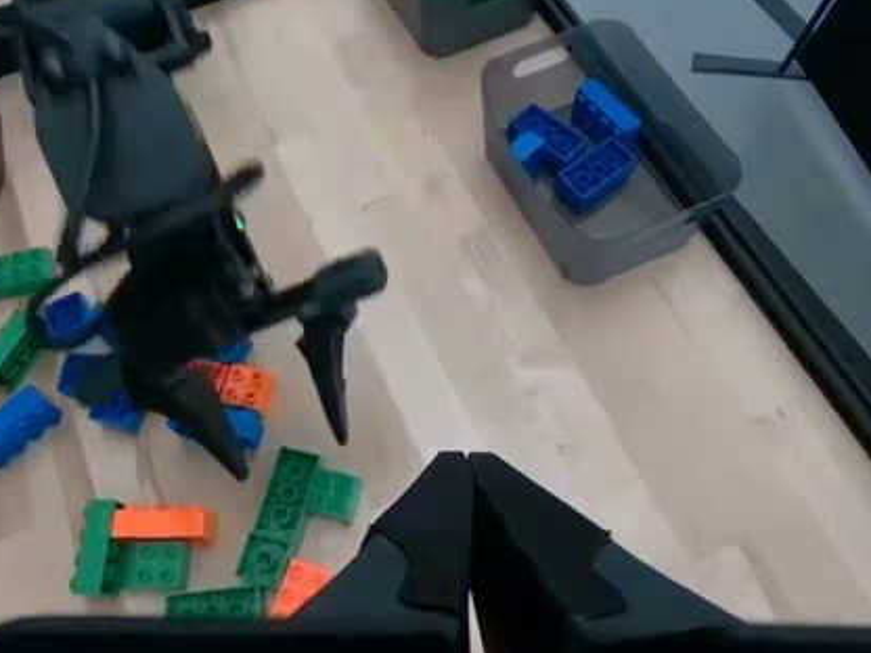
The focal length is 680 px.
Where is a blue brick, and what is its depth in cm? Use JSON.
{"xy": [606, 120], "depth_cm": 58.5}
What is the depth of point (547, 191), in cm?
59.0
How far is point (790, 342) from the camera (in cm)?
52.9
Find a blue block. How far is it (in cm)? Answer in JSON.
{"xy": [24, 415], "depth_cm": 50.4}
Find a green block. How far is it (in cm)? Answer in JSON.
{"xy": [11, 277], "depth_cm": 56.5}
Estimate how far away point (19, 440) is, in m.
0.510
